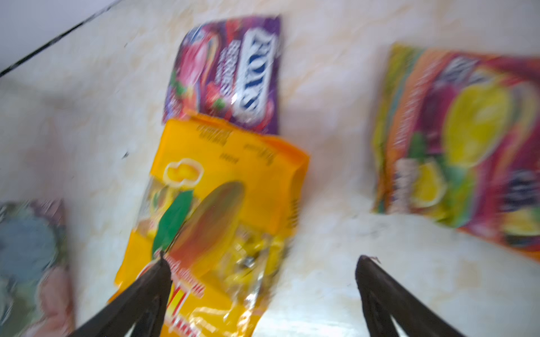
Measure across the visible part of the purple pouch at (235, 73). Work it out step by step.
True span ≈ 12.5 cm
Endpoints: (172, 70), (277, 75)
Span in the image = √((277 − 172)² + (75 − 70)²) = 105 px
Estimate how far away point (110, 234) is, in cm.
27.0
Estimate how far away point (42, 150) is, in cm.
37.2
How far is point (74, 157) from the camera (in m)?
0.330
